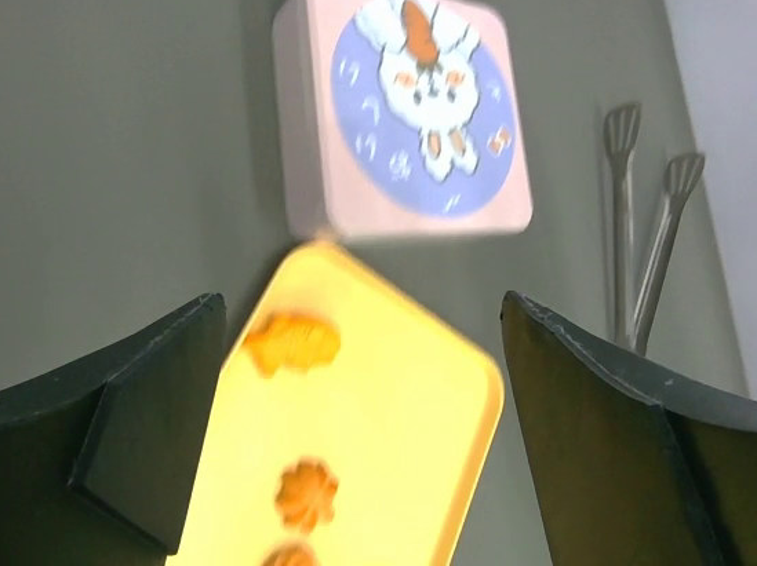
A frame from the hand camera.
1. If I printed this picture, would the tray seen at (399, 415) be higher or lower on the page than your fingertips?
Lower.
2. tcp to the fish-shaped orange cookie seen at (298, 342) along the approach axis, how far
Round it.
About 4 in.
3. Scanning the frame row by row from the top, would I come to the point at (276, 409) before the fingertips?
No.
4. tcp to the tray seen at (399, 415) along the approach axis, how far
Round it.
About 3 in.
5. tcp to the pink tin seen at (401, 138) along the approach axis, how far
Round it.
About 8 in.
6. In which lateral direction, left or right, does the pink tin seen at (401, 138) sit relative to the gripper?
right
